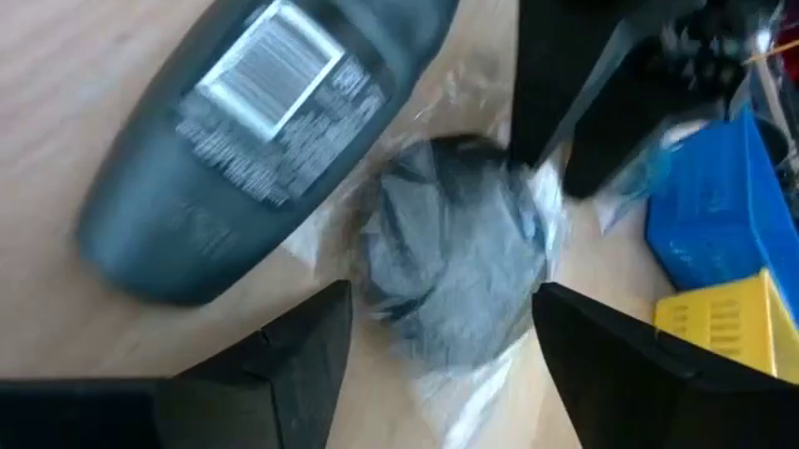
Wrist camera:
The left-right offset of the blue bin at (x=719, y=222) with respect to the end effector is 0.163 m to the right.
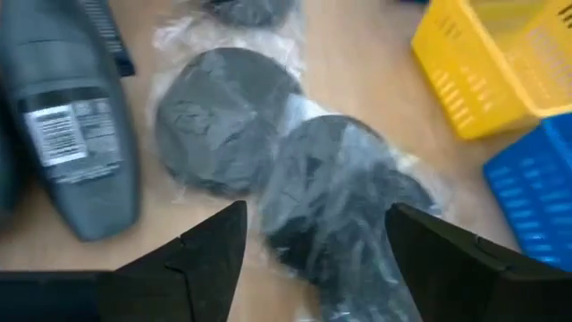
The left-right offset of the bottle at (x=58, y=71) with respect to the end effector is 0.107 m to the left.
